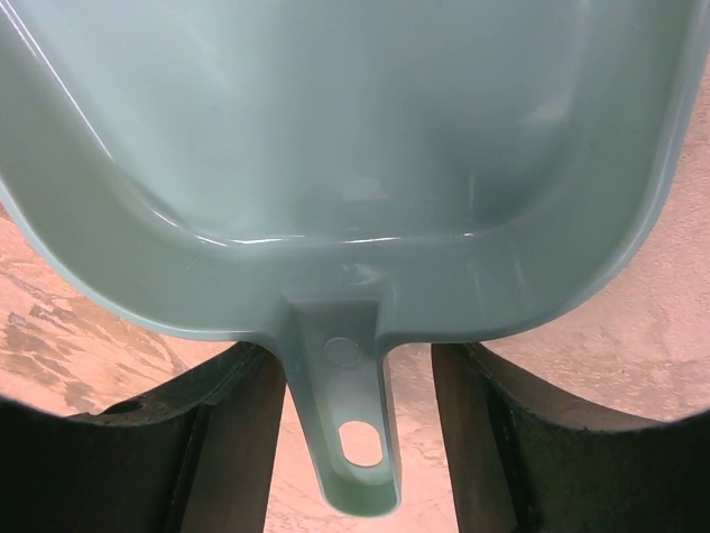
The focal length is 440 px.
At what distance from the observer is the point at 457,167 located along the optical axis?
110 mm

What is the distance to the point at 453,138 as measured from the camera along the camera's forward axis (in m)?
0.11

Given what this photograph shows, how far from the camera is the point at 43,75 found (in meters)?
0.10

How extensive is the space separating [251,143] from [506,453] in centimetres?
9.1

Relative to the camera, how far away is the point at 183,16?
0.10m

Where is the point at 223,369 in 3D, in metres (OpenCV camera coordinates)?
(-0.029, 0.022, 0.096)

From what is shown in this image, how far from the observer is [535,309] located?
100 millimetres

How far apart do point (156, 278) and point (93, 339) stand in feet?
0.29

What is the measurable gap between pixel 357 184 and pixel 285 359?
5.0 cm

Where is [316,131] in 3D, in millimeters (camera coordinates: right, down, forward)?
(-9, -33, 109)

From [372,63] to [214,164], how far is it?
0.162ft

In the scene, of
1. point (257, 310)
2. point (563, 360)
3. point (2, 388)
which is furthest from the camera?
point (2, 388)

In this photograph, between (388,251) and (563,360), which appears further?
(563,360)

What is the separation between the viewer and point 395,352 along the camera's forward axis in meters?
0.16

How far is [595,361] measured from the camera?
151 millimetres

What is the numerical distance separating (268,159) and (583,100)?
76mm

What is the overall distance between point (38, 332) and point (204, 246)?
0.367 ft

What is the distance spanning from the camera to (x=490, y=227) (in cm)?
11.9

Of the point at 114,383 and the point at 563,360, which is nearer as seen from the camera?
the point at 563,360

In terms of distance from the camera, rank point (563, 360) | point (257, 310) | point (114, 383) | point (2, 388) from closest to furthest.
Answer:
point (257, 310) → point (563, 360) → point (114, 383) → point (2, 388)

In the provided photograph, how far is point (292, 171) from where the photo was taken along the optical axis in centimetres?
11.7

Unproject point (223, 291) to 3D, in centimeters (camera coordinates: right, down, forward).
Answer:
(-3.6, 0.7, 12.2)

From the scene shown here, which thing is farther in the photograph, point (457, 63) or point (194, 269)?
point (194, 269)
